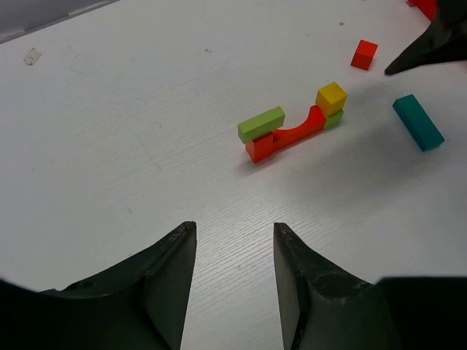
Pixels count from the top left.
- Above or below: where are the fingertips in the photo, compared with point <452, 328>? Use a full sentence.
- The fingertips appear above point <452, 328> in the photo.
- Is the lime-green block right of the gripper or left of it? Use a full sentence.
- Relative to the end effector, the lime-green block falls on the right.
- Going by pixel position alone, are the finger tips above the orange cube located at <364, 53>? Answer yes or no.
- No.
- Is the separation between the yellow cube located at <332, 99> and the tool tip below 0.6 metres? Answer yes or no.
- Yes.
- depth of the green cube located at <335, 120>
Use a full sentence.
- The camera sees the green cube located at <335, 120> at a depth of 0.392 metres.
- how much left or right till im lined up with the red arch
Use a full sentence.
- Compared with the fingertips, the red arch sits off to the side by 0.056 metres to the right.
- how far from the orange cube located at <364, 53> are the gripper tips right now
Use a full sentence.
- From the end effector fingertips to the orange cube located at <364, 53> it is 0.374 metres.
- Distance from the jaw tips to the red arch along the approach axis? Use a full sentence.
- The along-axis distance from the fingertips to the red arch works out to 0.209 metres.
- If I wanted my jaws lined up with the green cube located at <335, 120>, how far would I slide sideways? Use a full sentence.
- Relative to the jaws, the side-to-side position of the green cube located at <335, 120> is 0.118 metres to the right.
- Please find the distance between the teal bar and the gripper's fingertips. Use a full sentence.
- The distance from the fingertips to the teal bar is 0.344 metres.
